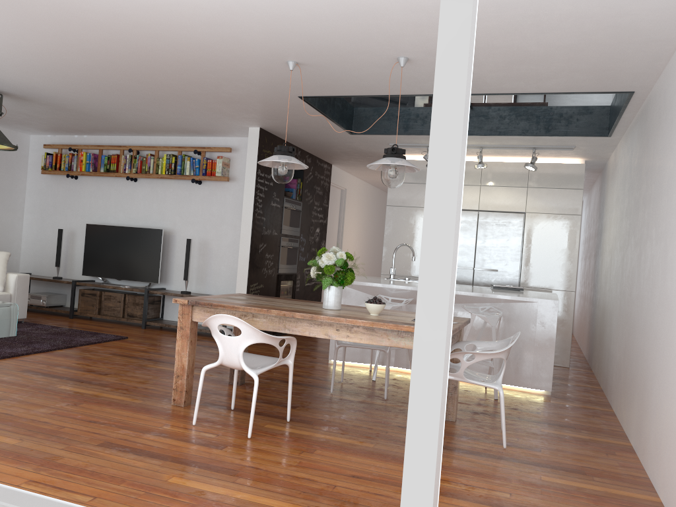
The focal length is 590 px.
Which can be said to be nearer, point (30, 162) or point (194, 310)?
point (194, 310)

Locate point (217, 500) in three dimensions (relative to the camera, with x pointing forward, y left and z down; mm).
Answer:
(2577, 530, 1085)

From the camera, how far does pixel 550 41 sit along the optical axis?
3.53 meters

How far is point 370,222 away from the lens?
11302mm

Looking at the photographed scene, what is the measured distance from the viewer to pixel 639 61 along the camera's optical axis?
374 centimetres

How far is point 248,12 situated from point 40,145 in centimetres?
626

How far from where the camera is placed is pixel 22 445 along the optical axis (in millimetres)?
3037

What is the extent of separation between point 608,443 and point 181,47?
4025mm

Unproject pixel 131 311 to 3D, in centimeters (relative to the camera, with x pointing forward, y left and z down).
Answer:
(751, 265, 74)

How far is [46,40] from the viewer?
168 inches

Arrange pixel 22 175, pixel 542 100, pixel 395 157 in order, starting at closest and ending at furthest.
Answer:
pixel 395 157, pixel 542 100, pixel 22 175

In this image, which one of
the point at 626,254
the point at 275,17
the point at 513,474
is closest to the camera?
the point at 513,474

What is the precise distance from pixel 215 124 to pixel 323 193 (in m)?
2.41

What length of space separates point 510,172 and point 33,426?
585 centimetres

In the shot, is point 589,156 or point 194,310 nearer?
point 194,310

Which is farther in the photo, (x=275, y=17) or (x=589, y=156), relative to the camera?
(x=589, y=156)

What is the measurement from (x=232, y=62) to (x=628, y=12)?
106 inches

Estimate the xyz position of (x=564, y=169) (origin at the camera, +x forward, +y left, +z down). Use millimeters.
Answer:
(7054, -2724, -1014)

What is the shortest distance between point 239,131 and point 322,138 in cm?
100

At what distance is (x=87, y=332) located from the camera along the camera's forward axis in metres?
6.64

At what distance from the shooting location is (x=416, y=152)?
7.45 metres

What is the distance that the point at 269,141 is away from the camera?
6961mm

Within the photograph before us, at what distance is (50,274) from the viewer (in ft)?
27.3
